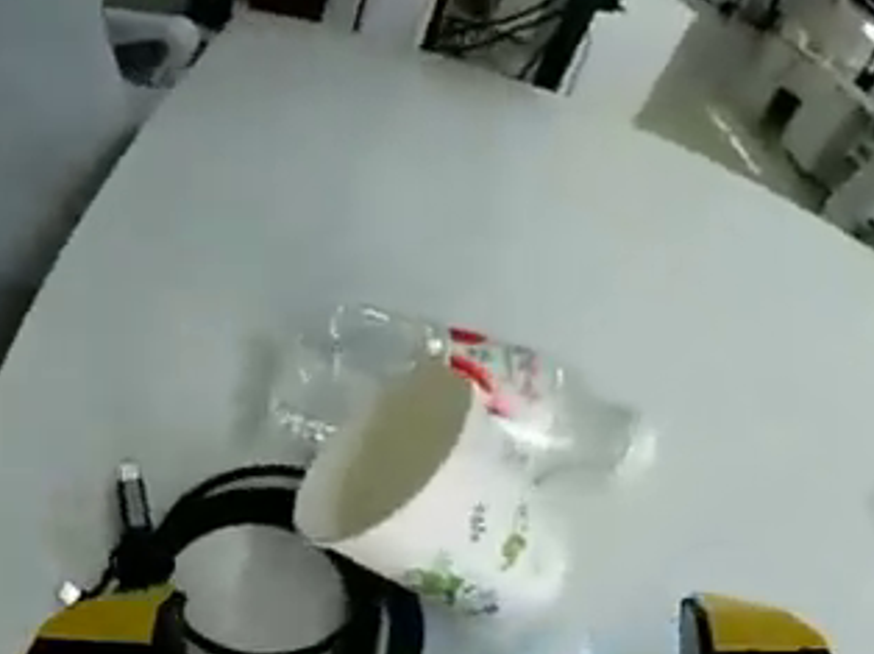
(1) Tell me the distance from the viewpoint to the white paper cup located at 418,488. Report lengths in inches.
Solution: 6.2 inches
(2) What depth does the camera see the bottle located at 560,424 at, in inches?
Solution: 9.3 inches
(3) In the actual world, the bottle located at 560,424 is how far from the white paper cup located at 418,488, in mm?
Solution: 98 millimetres
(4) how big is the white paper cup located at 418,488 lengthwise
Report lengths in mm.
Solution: 90 millimetres
